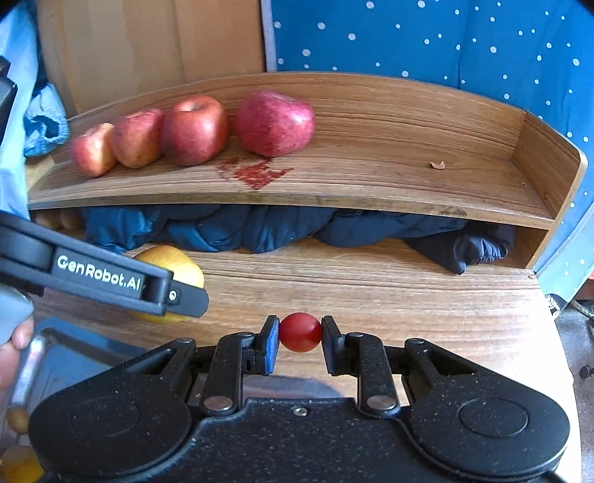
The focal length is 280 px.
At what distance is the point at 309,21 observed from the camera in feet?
0.615

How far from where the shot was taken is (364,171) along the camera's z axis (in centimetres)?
21.9

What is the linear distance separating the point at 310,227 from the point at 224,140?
11.5 centimetres

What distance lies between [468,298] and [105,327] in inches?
12.67

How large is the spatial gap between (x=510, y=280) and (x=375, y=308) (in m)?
0.149

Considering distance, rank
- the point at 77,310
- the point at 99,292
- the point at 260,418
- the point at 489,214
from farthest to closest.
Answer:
1. the point at 77,310
2. the point at 489,214
3. the point at 99,292
4. the point at 260,418

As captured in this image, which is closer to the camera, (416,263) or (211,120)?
(211,120)

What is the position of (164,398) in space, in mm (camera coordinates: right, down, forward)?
(-32, 33, 53)

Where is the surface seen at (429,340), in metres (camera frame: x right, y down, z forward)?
(0.097, 0.063, 0.186)

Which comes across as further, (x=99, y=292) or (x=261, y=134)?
(x=261, y=134)

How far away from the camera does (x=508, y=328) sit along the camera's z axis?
7.18 inches

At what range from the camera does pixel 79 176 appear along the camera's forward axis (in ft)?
0.857

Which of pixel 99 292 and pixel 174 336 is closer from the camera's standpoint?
pixel 99 292

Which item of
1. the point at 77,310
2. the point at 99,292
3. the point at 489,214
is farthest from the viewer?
the point at 77,310

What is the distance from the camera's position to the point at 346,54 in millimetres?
208

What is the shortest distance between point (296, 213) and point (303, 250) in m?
0.040

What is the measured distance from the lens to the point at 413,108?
0.230 meters

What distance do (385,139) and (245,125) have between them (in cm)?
14.1

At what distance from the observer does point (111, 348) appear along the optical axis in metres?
0.180

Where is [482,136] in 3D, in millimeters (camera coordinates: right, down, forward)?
(197, -130, 233)

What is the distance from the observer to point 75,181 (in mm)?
254

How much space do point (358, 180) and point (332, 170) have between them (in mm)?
25

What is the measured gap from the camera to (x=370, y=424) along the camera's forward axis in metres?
0.050
